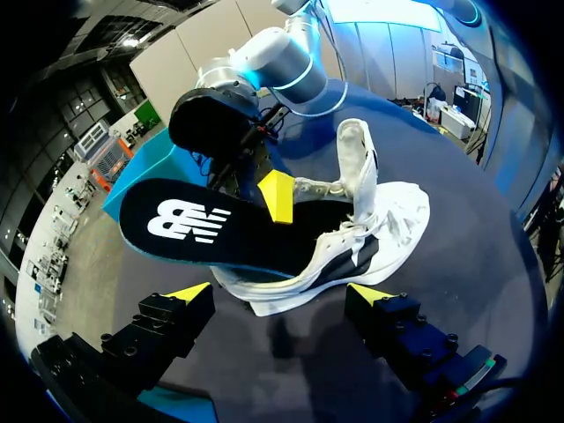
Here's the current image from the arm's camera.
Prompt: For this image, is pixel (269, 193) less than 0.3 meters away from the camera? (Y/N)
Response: Y.

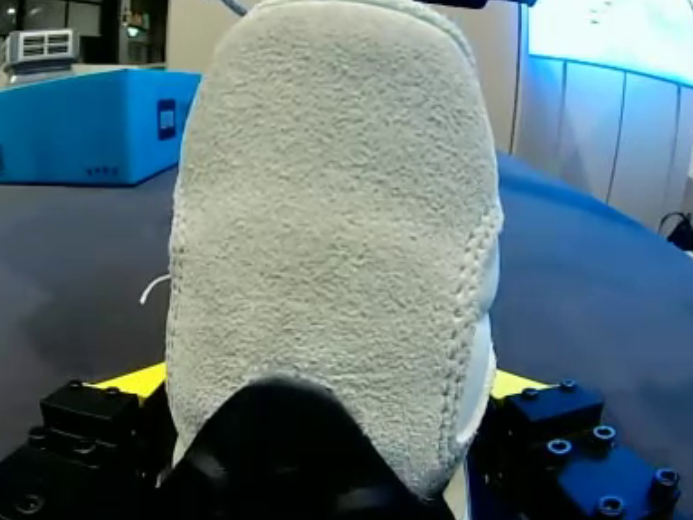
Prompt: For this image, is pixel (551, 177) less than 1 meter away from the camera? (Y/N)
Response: Y.

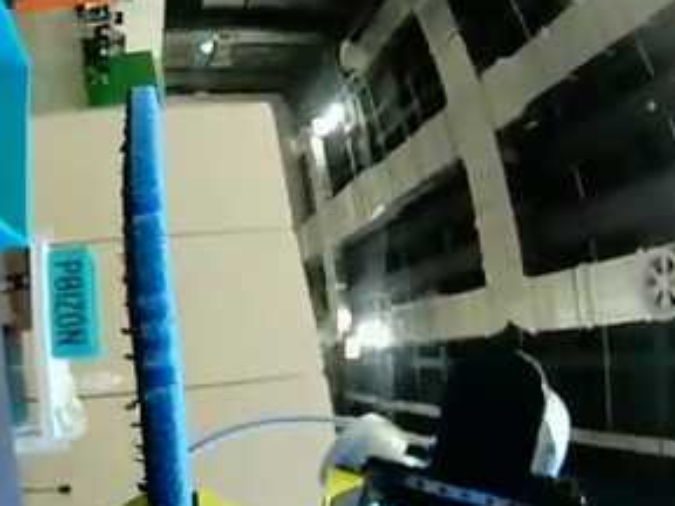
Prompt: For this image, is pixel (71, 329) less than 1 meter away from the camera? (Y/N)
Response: N.

